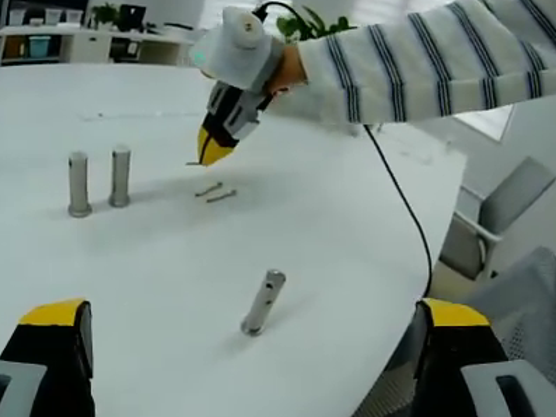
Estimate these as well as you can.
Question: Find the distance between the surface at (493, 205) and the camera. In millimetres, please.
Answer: 1142 mm

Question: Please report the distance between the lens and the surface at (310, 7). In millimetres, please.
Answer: 2521 mm

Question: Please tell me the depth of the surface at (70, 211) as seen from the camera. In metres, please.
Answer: 0.25 m

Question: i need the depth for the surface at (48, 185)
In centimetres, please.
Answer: 27 cm

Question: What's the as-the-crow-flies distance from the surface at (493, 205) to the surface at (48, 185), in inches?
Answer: 61 in

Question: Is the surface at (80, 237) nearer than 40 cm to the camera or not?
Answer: yes

